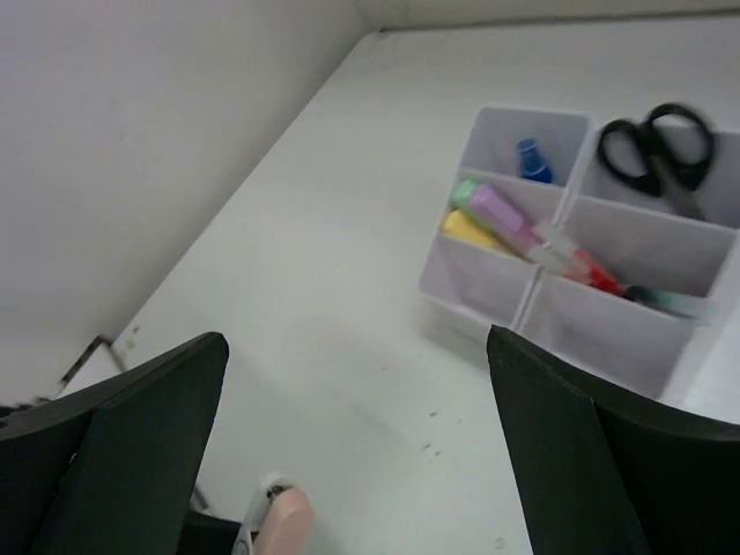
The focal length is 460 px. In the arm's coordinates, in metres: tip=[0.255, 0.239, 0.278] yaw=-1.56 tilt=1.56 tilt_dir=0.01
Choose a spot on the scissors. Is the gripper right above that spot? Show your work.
Scissors: at (672, 176)
Going straight down, the gripper lands at: (531, 506)
Error right in the picture ≈ 0.147 m
Error up in the picture ≈ 0.145 m
Picture right, in the arm's axes = (cos(yaw), sin(yaw)) = (cos(-1.56), sin(-1.56)) = (0.011, -1.000)
Picture up, in the arm's axes = (-sin(yaw), cos(yaw)) = (1.000, 0.011)
Move = error right · picture right + error up · picture up = 0.147 · (0.011, -1.000) + 0.145 · (1.000, 0.011) = (0.147, -0.145) m
Goal = tip + move = (0.255, 0.239) + (0.147, -0.145) = (0.402, 0.094) m
Length of the move = √(0.147² + (-0.145)²) = 0.206 m
Lined up (within 0.02 m)? 0.206 ≥ 0.02, so no
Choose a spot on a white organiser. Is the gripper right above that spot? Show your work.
White organiser: at (628, 343)
Going straight down, the gripper lands at: (531, 506)
Error right in the picture ≈ 0.094 m
Error up in the picture ≈ 0.082 m
Picture right, in the arm's axes = (cos(yaw), sin(yaw)) = (cos(-1.56), sin(-1.56)) = (0.011, -1.000)
Picture up, in the arm's axes = (-sin(yaw), cos(yaw)) = (1.000, 0.011)
Move = error right · picture right + error up · picture up = 0.094 · (0.011, -1.000) + 0.082 · (1.000, 0.011) = (0.083, -0.093) m
Goal = tip + move = (0.255, 0.239) + (0.083, -0.093) = (0.338, 0.146) m
Length of the move = √(0.083² + (-0.093)²) = 0.125 m
Lined up (within 0.02 m)? 0.125 ≥ 0.02, so no
